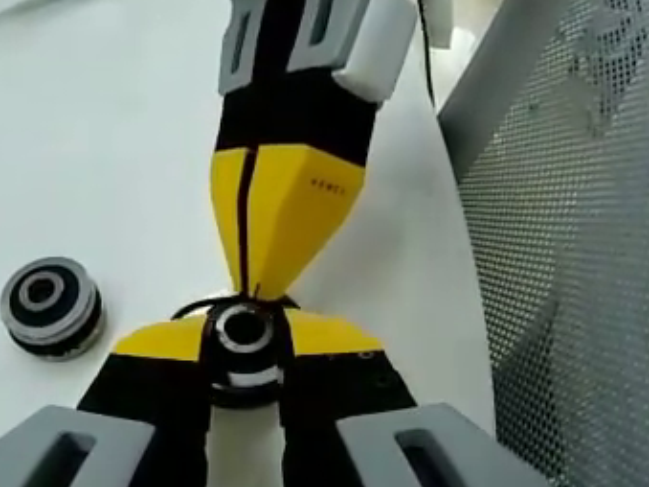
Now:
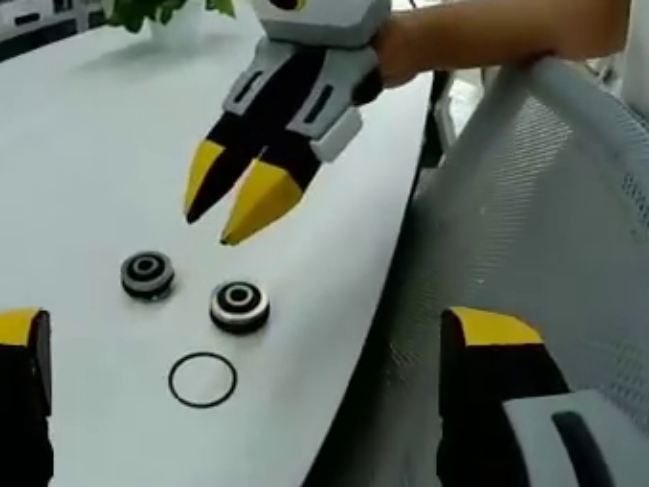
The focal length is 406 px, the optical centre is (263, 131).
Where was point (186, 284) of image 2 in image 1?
[124, 314]
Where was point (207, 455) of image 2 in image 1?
out of view
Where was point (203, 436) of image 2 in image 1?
out of view
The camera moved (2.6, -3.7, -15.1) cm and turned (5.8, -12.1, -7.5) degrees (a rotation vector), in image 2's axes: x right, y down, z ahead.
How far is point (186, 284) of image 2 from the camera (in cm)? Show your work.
In image 1: (124, 314)
Lens distortion: too large to triangulate
Depth by eye ≈ 30.1 cm
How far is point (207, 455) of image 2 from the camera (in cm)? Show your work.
In image 1: out of view, so can't triangulate
Depth by eye ≈ 17.4 cm
